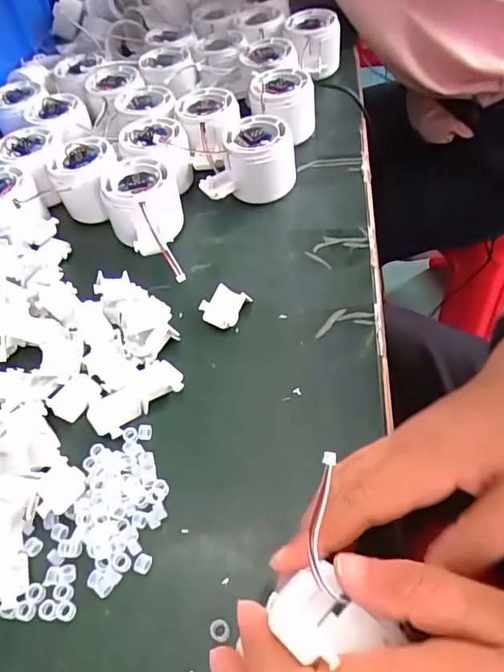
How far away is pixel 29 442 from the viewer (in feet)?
1.005

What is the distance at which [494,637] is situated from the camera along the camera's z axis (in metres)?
0.176

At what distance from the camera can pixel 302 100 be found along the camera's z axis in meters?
0.480

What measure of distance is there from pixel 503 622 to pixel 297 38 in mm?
554

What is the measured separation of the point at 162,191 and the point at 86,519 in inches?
9.60

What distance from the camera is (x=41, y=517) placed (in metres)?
0.285

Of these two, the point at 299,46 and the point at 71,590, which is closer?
the point at 71,590

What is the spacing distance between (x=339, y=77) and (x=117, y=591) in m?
0.573

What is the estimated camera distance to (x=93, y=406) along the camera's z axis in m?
0.330

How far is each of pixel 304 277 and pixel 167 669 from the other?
10.21 inches

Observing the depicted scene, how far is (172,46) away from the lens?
55.9 cm

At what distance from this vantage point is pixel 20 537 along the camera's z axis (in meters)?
0.283

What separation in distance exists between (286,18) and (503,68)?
10.32 inches

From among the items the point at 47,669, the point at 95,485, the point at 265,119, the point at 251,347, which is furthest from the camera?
the point at 265,119

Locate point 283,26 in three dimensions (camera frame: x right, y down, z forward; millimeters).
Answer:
(35, -344, 577)

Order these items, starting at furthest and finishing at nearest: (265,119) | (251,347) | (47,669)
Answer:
(265,119)
(251,347)
(47,669)

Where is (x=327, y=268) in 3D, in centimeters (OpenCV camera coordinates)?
(5.7, -5.1, 39.1)

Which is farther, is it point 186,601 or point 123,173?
point 123,173

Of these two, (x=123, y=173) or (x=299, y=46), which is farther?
(x=299, y=46)

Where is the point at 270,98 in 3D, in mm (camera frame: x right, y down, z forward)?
(16, -210, 460)

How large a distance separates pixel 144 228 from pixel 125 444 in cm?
16.7

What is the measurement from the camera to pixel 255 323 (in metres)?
0.364

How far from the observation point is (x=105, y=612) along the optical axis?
0.259 metres
